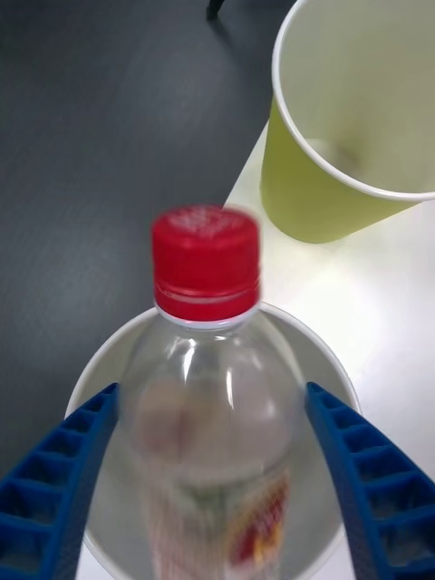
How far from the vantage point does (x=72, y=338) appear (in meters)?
1.18

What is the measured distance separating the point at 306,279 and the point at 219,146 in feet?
3.00

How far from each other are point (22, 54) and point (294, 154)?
1.50m

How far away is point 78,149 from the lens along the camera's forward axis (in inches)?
49.66

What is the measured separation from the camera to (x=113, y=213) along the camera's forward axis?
123.2cm

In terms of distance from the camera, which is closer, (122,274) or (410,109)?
(410,109)

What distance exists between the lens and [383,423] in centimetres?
47.1

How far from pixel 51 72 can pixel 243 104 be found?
71.8 centimetres

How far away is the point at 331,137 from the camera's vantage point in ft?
1.59

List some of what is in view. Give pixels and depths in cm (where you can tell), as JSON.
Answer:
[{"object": "plastic bottle", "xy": [211, 398]}, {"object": "gray bin", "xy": [107, 517], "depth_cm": 25.0}]

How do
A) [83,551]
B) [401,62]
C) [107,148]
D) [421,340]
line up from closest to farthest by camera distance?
1. [401,62]
2. [83,551]
3. [421,340]
4. [107,148]

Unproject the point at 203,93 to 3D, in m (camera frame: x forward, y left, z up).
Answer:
(1.279, 0.045, 0.715)

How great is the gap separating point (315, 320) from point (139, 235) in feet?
2.85

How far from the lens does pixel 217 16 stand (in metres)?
1.32

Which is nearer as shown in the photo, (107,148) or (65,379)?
(65,379)

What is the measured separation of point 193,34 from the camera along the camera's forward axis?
130.8 centimetres

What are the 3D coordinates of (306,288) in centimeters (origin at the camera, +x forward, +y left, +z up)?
(49.2, -12.6, 0.4)

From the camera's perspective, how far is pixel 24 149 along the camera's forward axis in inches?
49.86
